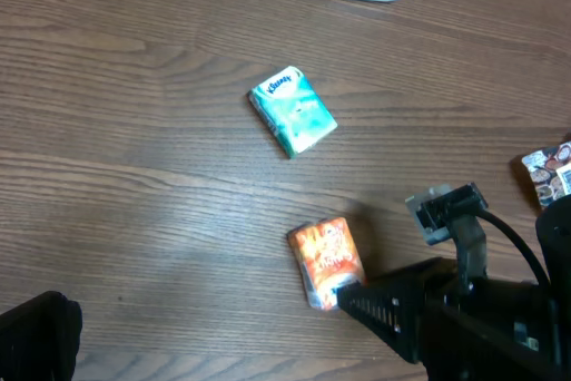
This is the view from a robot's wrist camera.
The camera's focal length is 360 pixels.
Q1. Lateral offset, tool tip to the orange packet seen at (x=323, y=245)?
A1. Maybe 7.0 centimeters right.

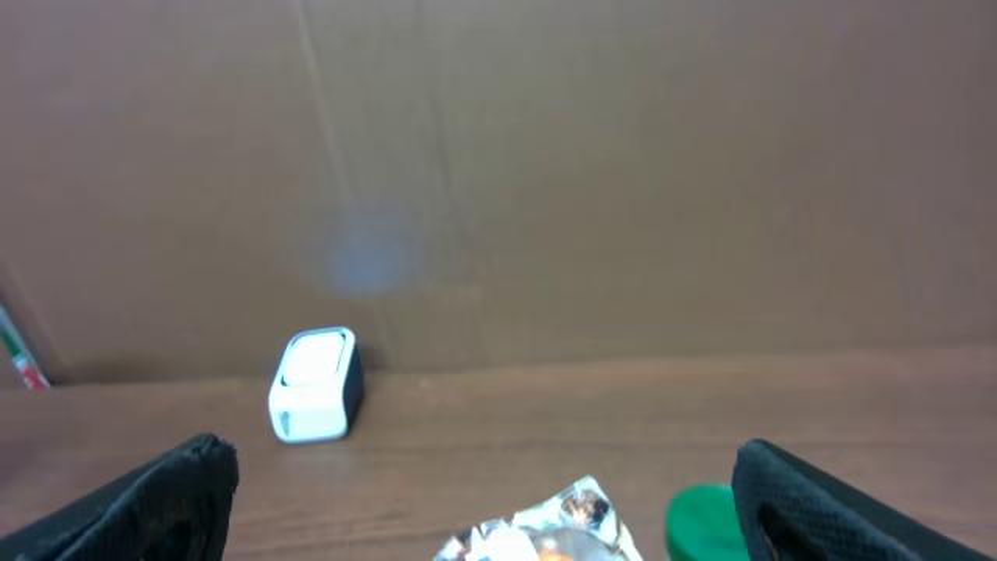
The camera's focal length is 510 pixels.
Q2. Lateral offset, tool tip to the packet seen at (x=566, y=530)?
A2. Maybe 5.4 centimeters right.

